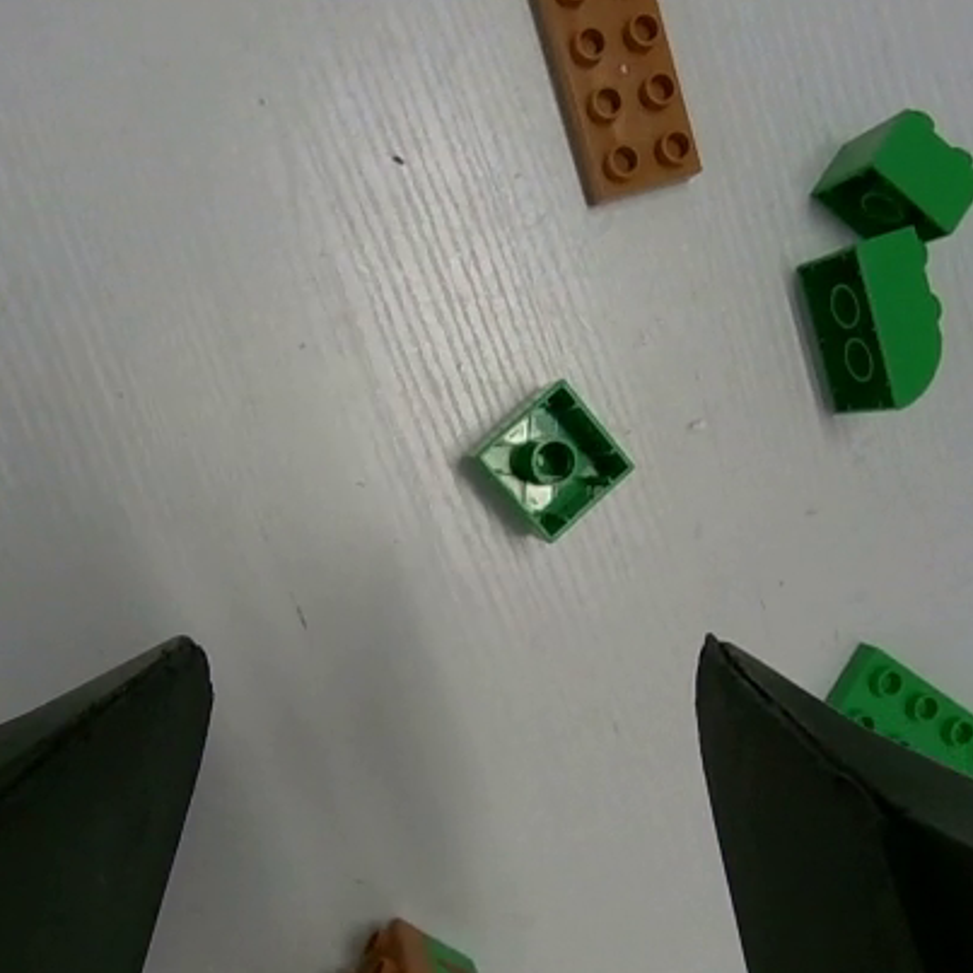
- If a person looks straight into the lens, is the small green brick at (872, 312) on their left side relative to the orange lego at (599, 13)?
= yes
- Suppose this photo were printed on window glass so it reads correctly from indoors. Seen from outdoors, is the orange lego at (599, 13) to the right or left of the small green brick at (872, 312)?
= right
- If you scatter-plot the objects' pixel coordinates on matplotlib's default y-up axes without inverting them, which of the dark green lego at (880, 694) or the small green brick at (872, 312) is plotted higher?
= the dark green lego
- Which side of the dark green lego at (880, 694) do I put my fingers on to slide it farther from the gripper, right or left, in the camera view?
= left
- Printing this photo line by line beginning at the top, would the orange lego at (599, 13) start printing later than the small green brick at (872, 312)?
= no
